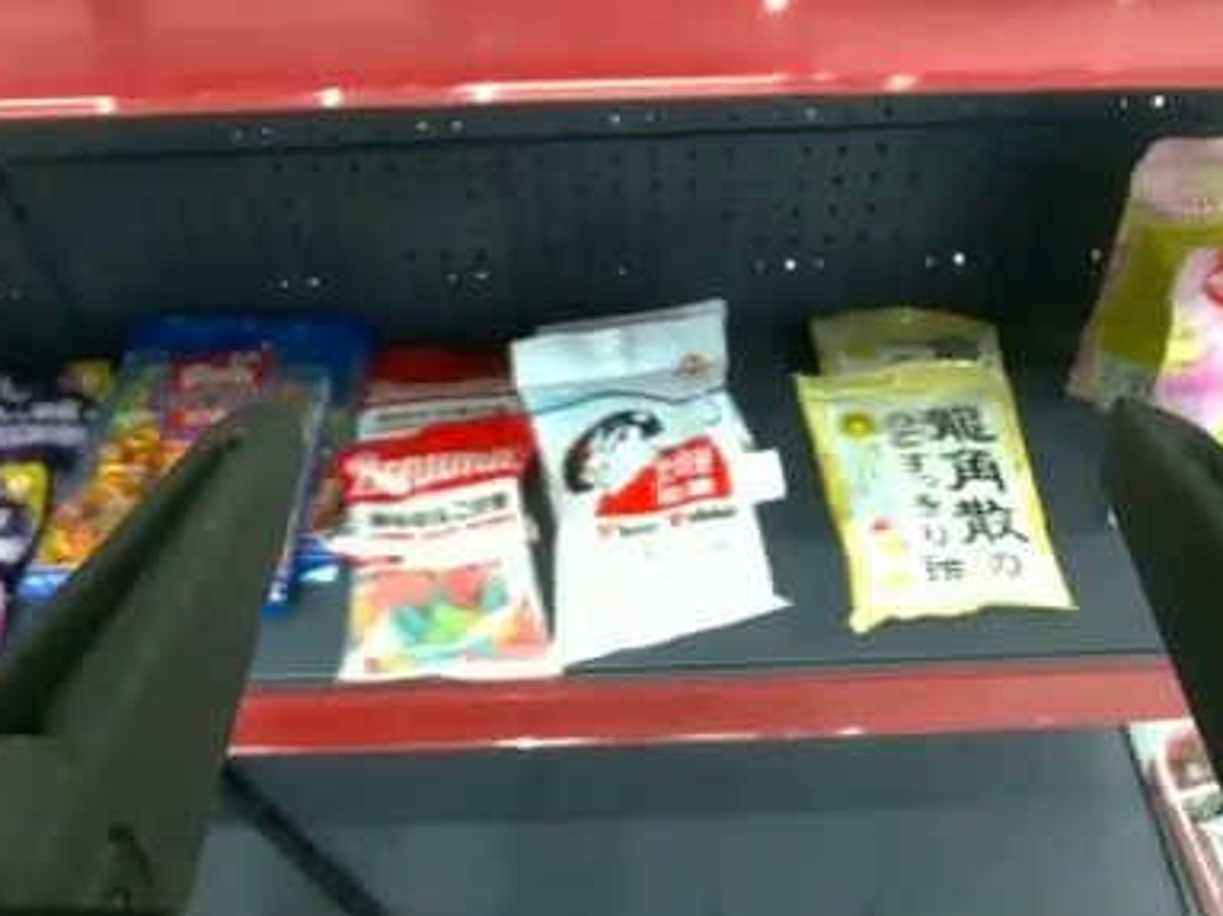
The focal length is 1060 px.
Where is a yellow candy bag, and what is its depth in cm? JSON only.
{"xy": [914, 422], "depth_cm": 68.8}
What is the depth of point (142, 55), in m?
0.297
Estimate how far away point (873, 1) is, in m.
0.294
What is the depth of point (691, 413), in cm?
67.3
